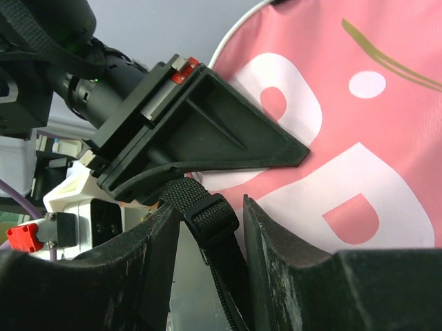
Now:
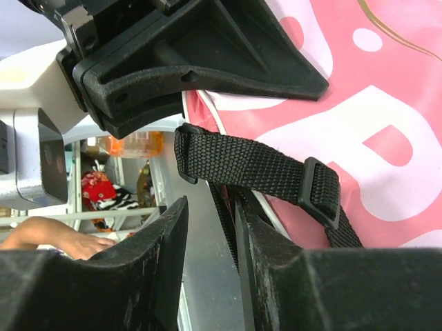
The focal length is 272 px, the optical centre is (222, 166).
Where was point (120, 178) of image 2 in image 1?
hidden
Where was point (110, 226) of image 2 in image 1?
hidden
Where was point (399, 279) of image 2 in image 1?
on the gripper
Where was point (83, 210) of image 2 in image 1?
hidden
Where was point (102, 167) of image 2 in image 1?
hidden
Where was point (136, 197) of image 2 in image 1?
hidden
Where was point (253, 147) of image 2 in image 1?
moved
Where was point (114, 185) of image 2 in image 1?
hidden
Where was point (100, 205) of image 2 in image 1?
hidden
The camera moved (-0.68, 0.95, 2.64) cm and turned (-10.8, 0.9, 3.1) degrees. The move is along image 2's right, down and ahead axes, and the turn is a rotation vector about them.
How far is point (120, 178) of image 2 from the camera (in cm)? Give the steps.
Match in image 1: hidden, so can't triangulate
Depth ~ 201.2 cm
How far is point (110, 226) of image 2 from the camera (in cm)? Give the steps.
Match in image 1: hidden, so can't triangulate
Depth ~ 205.4 cm
